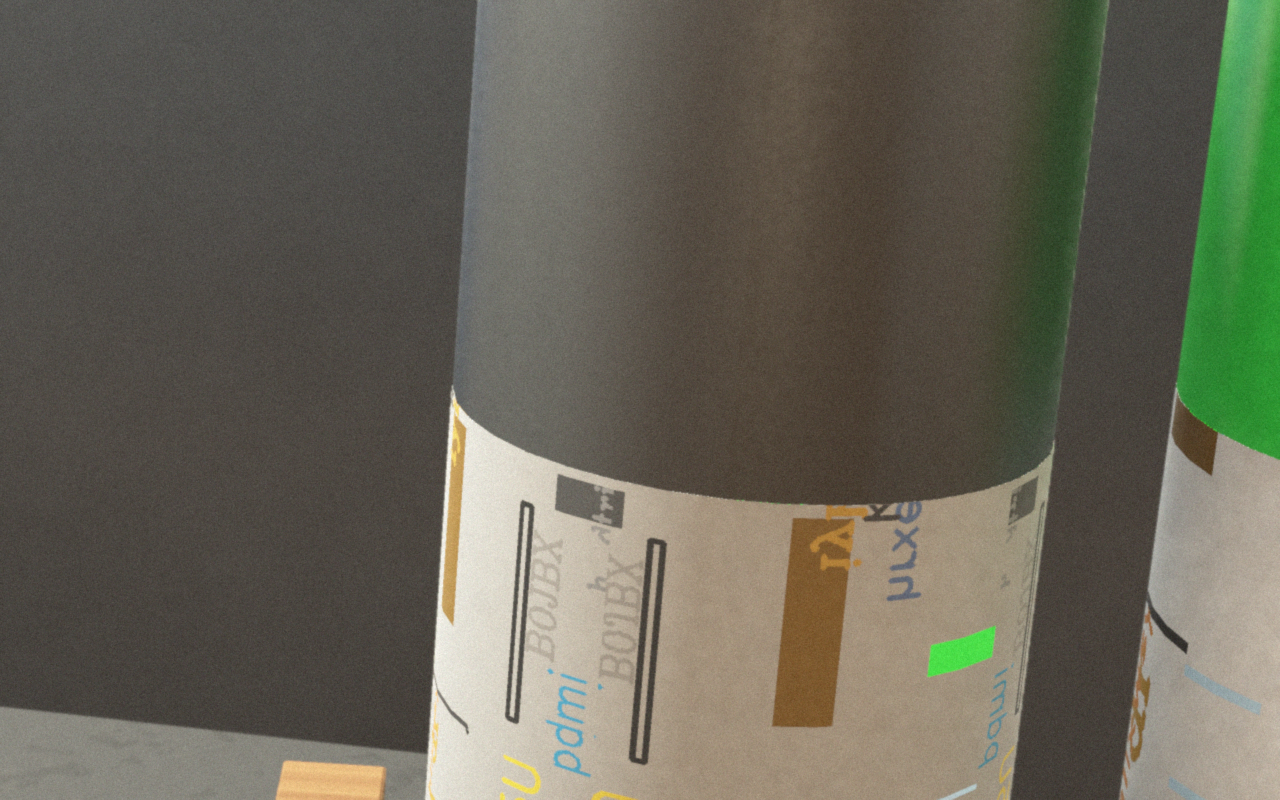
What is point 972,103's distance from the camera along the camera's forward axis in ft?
1.308

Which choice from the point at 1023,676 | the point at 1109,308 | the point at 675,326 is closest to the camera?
the point at 675,326

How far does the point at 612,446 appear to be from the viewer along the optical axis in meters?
0.412

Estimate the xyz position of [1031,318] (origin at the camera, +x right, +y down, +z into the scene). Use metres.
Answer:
(0.053, -0.011, 0.419)

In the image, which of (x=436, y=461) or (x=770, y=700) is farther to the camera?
(x=436, y=461)

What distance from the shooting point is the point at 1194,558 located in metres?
0.464

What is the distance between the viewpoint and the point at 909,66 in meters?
0.393

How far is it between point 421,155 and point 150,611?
0.179 m

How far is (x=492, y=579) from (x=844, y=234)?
74mm

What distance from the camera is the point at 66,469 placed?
3.258 feet

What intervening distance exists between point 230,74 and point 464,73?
7.3 cm

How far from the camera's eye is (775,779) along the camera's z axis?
1.379 ft

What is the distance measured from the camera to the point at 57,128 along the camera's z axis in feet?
3.152

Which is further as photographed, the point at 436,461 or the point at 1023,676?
the point at 436,461

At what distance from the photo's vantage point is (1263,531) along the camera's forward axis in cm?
44.9

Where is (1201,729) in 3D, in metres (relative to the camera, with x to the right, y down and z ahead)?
(0.085, 0.050, 0.464)

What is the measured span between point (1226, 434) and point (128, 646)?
615mm

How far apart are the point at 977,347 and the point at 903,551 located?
0.029 m

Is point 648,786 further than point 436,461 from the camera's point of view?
No

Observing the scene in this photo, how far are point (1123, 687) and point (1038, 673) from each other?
2.7cm

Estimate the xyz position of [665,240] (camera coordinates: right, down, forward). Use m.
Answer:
(0.003, -0.021, 0.401)

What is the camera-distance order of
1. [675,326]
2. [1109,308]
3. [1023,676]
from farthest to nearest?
[1109,308]
[1023,676]
[675,326]

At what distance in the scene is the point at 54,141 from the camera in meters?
0.962
